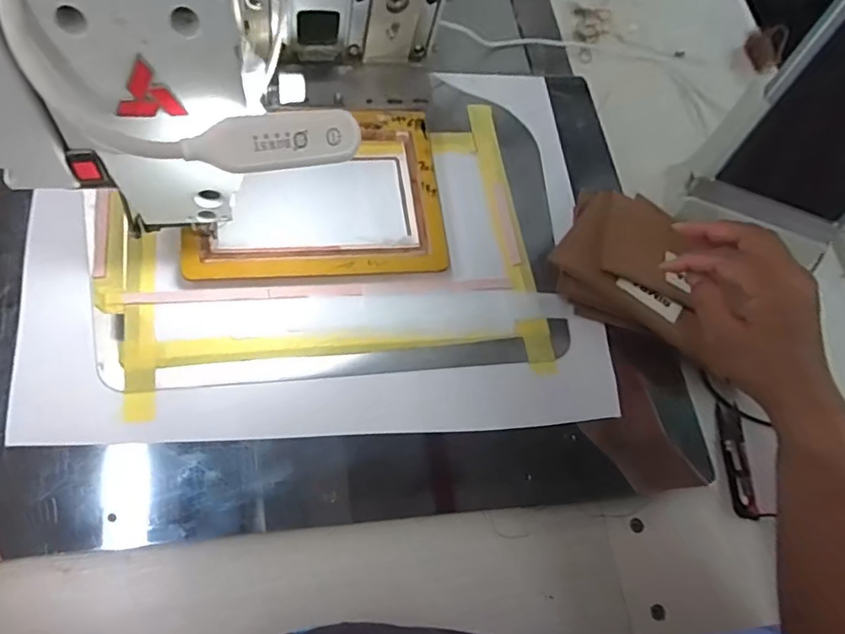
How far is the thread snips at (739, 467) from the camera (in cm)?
49.2
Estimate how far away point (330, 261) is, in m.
0.481
